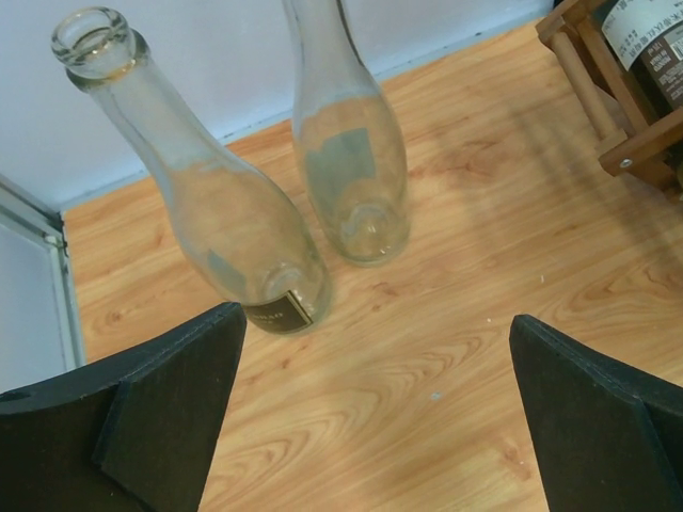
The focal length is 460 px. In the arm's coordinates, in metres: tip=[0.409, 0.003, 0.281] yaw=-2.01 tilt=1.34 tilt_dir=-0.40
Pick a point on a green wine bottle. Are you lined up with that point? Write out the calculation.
Green wine bottle: pixel (681, 42)
Going straight down, the gripper lands at: (418, 424)
Offset right in the image ≈ 0.179 m
Offset up in the image ≈ 0.206 m
Image right, in the arm's axes = (cos(yaw), sin(yaw)) = (cos(-2.01), sin(-2.01)) = (-0.425, -0.905)
Image up, in the arm's axes = (-sin(yaw), cos(yaw)) = (0.905, -0.425)
Move = offset right × image right + offset up × image up = 0.179 × (-0.425, -0.905) + 0.206 × (0.905, -0.425) = (0.110, -0.250) m
Goal = tip + move = (0.409, 0.003) + (0.110, -0.250) = (0.519, -0.247) m
Length of the move = √(0.110² + (-0.250)²) = 0.273 m
Lined up (within 0.02 m)? 0.273 ≥ 0.02, so no
